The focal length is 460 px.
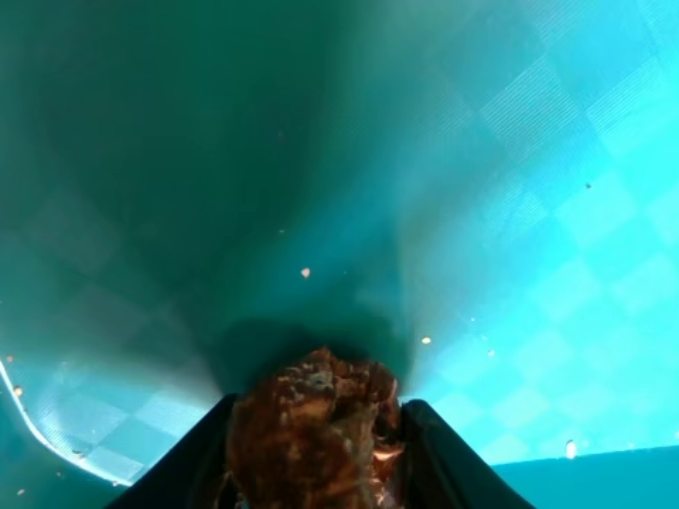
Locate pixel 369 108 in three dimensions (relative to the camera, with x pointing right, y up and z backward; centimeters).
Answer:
(0.4, 2.1, -6.7)

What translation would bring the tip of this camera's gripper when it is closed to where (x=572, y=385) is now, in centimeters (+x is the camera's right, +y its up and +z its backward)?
(5.8, 0.3, -1.3)

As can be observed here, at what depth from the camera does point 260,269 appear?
0.08 metres

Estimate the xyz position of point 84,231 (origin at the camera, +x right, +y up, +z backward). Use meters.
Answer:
(-0.040, 0.004, -0.070)

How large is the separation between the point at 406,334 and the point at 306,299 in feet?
0.07

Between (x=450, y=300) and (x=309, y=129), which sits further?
(x=450, y=300)

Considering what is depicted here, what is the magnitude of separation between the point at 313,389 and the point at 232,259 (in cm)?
2.7

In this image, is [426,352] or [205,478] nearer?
[205,478]

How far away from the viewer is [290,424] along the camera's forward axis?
7.8 cm

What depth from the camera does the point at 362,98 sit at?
0.07 meters

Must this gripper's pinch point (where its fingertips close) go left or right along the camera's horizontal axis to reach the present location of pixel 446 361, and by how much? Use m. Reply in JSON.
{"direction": "right", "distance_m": 0.026}

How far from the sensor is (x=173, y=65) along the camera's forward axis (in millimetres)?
60

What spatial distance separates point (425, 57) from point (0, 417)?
99 mm

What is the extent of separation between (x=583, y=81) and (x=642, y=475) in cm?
11.5

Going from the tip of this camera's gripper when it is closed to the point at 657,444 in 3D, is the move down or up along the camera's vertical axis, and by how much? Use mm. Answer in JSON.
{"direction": "down", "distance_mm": 19}

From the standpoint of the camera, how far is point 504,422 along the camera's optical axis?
113 millimetres

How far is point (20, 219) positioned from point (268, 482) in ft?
0.19

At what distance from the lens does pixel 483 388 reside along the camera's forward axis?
104mm

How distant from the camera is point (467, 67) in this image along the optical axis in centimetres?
6.6

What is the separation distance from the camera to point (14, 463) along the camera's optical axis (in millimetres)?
89

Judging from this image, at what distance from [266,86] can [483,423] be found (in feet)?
0.30

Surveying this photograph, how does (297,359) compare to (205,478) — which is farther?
(297,359)

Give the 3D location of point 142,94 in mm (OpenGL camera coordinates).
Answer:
(-27, 22, -61)

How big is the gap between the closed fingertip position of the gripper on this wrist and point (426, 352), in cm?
2.6

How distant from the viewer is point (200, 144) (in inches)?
2.60
